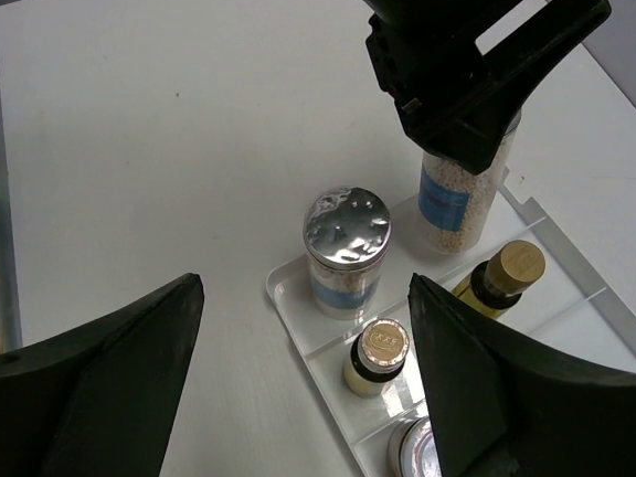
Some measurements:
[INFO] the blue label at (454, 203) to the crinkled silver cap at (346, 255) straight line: 11.2 centimetres
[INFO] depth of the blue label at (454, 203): 33.4 centimetres
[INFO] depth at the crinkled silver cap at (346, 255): 27.5 centimetres
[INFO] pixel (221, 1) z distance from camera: 58.4 centimetres
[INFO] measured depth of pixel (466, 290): 31.9 centimetres
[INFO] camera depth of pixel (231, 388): 38.8 centimetres
